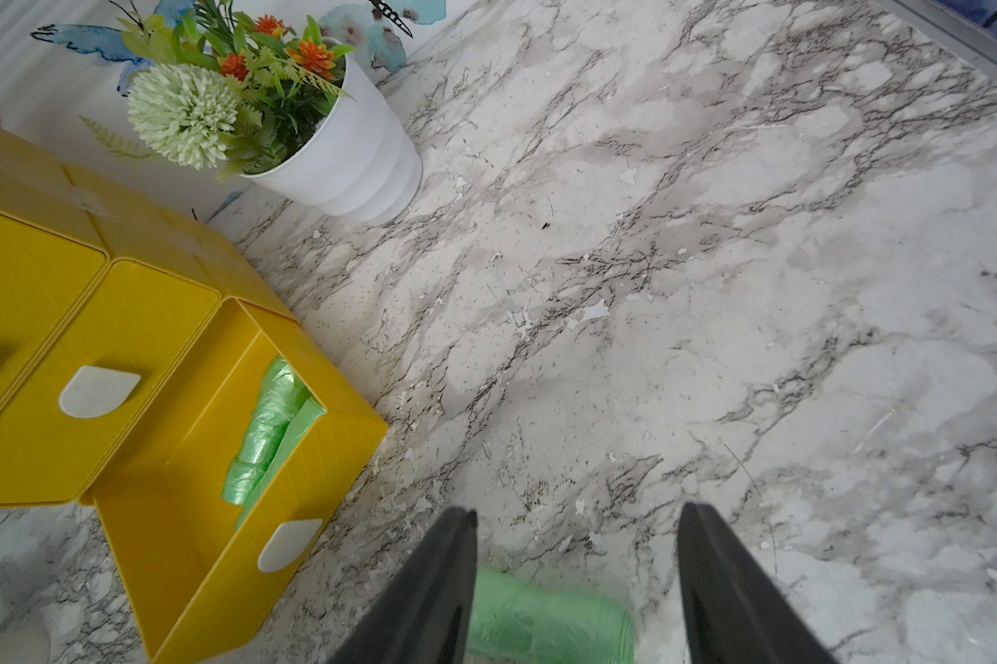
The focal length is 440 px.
(1) How far is it from the fingertips to the green roll at (547, 622)? [millimetres] Leave out the unit.
Solution: 187
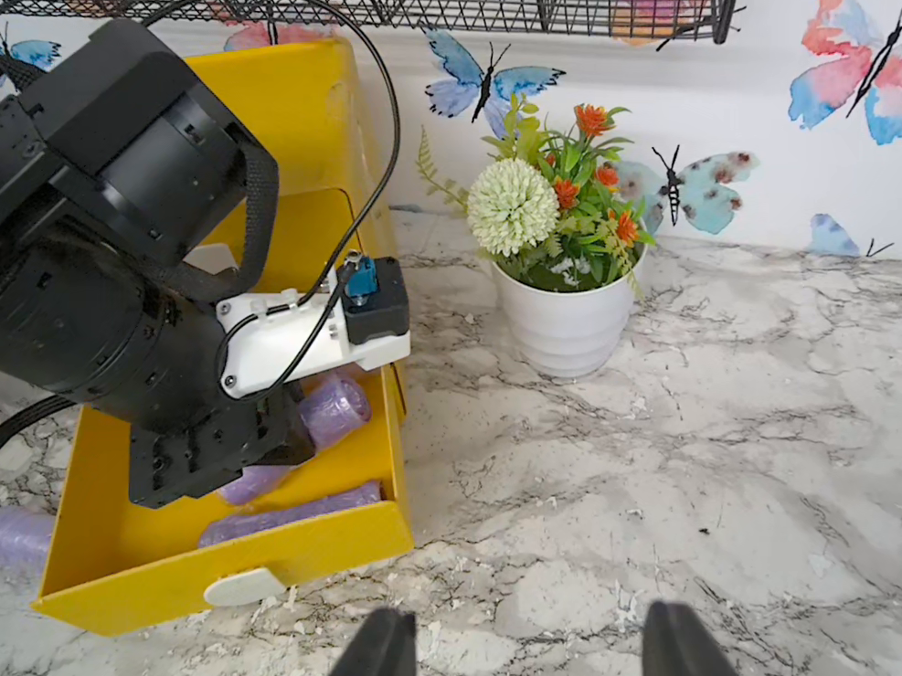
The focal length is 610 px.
(2) How far is it from the fingertips to the lilac roll at (333, 409)? [millimetres] Leave out the unit.
Solution: 247
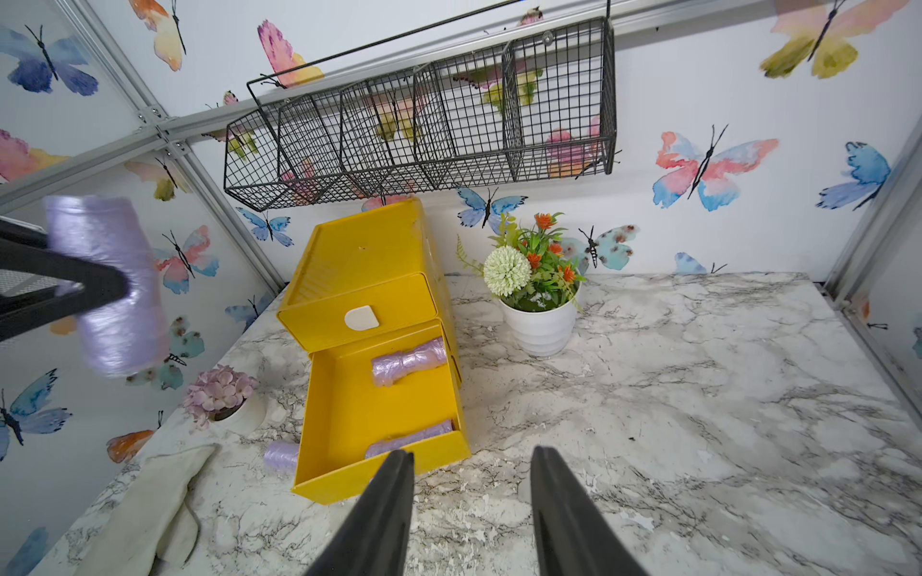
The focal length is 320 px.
(3) How far is it from the fingertips to the open drawer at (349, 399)? [millimetres] Leave out the unit.
Solution: 403
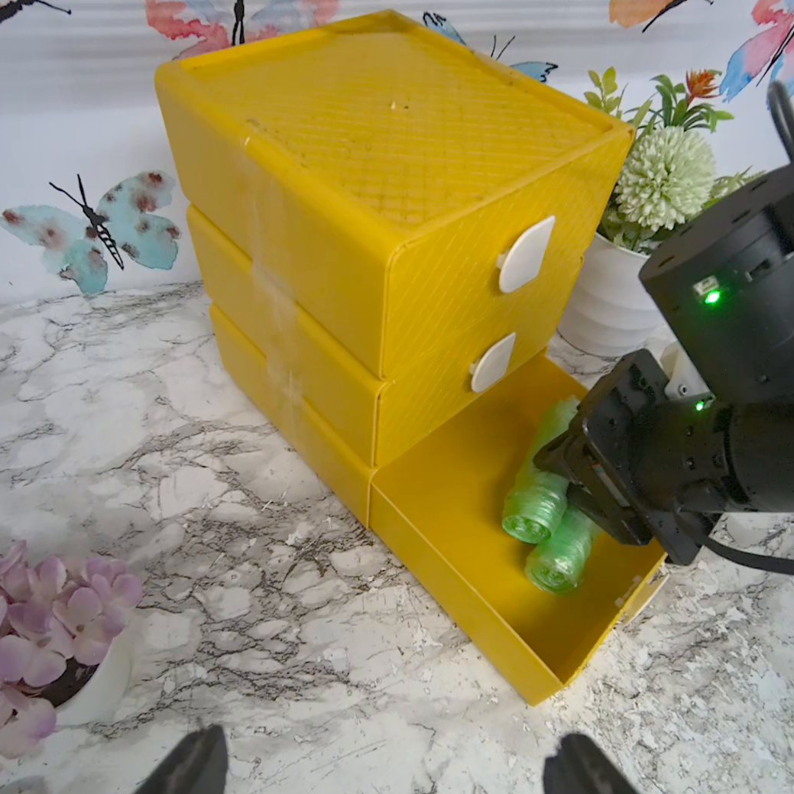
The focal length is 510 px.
(4) How far is it from the fingertips to the yellow chest at (356, 152)? [millimetres] Leave out the unit.
Solution: 248
